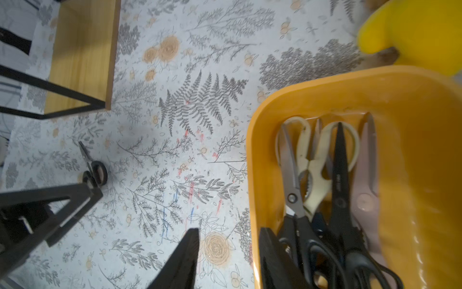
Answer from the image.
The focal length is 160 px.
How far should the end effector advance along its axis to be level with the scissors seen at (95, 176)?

7 inches.

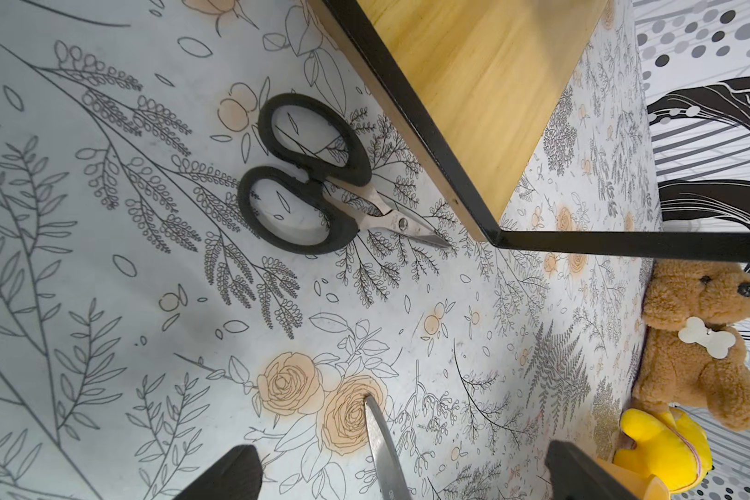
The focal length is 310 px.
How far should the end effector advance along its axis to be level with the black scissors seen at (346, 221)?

3 inches.

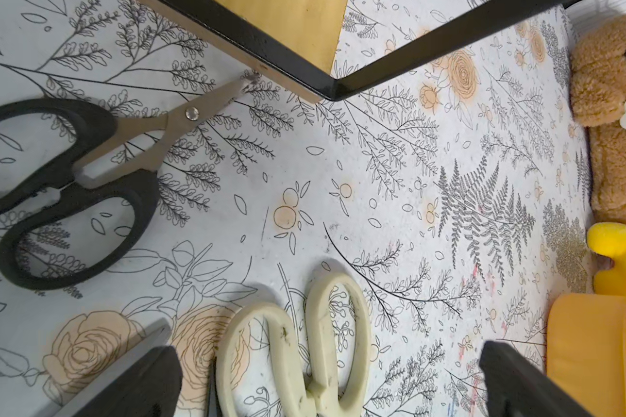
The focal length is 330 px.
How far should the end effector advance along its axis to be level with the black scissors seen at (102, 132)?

2 inches.

